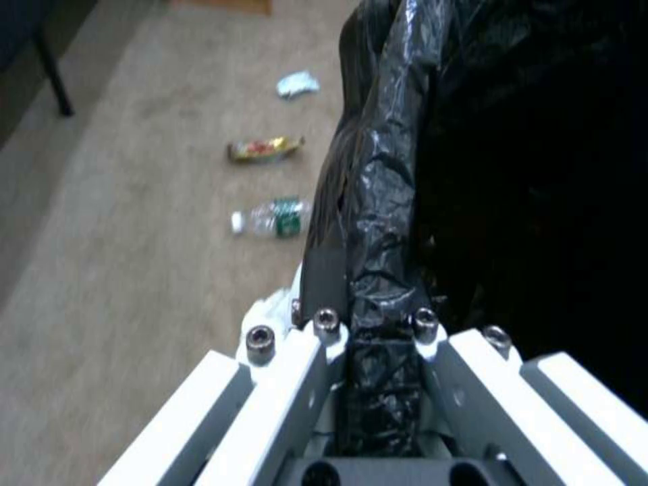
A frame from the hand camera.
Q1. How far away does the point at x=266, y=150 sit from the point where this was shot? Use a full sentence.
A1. The distance between the lens and the point at x=266, y=150 is 84.7 cm.

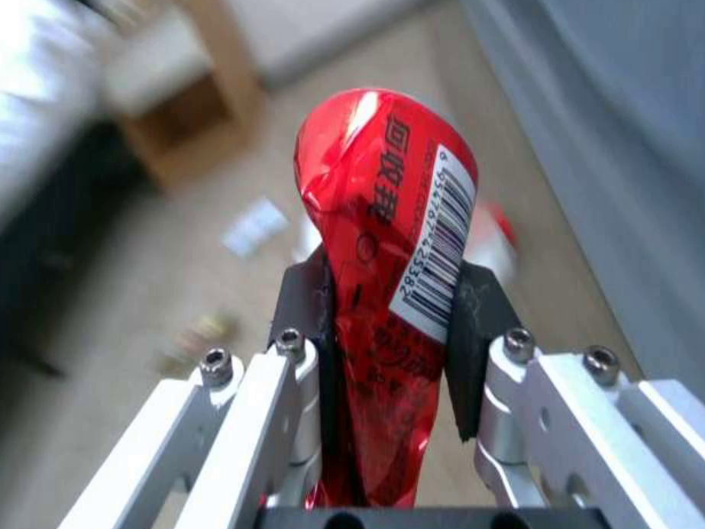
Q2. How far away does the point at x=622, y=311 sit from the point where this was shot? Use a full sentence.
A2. The distance between the lens and the point at x=622, y=311 is 43.5 cm.

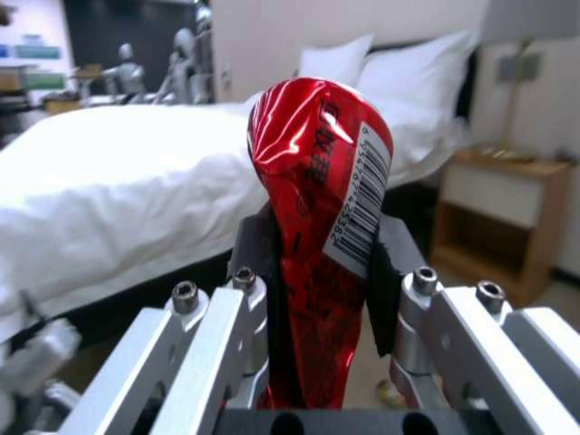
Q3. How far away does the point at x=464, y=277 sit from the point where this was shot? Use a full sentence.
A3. The distance between the lens and the point at x=464, y=277 is 134.0 cm.

